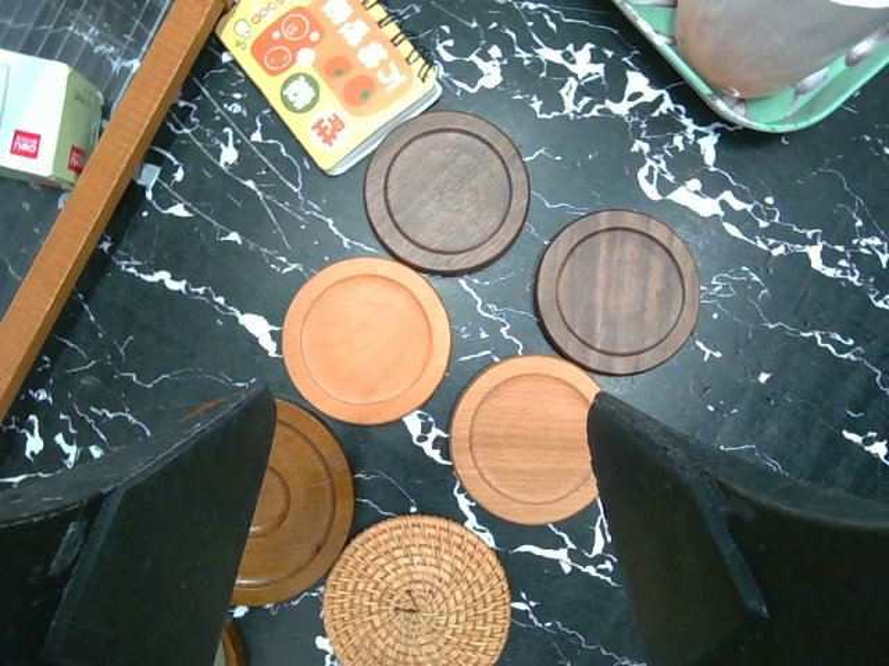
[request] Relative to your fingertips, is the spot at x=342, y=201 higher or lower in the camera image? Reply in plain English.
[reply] The spot at x=342, y=201 is higher in the camera image.
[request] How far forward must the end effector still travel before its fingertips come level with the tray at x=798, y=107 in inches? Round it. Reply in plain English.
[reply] Roughly 8 in.
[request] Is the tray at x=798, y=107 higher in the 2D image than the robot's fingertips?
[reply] Yes.
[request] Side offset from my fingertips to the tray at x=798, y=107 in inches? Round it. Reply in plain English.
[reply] Maybe 8 in right.
